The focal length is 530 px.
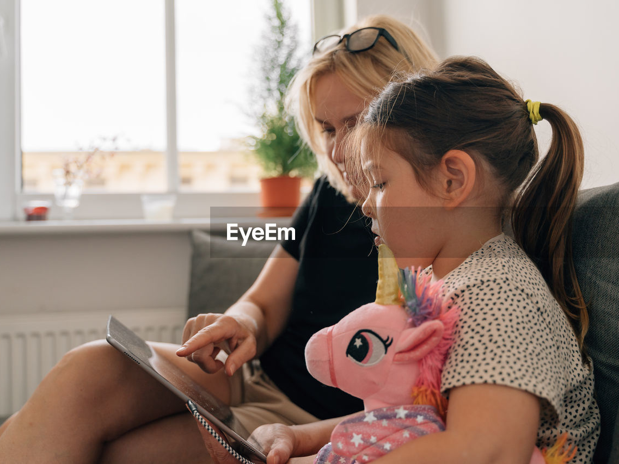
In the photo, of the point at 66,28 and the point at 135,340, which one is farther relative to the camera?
the point at 66,28

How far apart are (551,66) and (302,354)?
783mm

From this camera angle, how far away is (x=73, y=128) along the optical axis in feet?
6.33

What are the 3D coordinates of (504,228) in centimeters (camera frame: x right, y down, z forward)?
(29, -1, 79)

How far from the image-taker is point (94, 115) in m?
1.94

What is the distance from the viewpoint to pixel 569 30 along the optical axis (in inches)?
40.8

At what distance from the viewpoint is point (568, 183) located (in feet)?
2.37

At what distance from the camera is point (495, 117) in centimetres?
66

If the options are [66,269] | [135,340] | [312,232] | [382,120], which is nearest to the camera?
[382,120]

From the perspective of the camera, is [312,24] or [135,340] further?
[312,24]

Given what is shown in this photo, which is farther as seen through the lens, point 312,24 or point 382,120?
point 312,24

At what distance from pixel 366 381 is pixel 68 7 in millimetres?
1923

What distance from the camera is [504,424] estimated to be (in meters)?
0.49

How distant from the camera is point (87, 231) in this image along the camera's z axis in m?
1.65

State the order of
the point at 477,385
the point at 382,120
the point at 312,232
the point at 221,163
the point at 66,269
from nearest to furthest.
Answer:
the point at 477,385
the point at 382,120
the point at 312,232
the point at 66,269
the point at 221,163

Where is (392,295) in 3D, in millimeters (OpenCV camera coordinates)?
(89, 68, 569)

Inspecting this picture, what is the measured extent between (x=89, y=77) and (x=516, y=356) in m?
1.87

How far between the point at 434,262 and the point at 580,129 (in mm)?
497

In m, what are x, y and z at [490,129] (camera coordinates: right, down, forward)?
(0.22, -0.13, 0.66)

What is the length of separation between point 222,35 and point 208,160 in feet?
1.55

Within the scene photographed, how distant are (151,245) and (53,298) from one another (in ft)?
1.14

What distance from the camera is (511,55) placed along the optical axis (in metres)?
1.27

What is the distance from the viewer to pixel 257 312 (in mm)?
1088
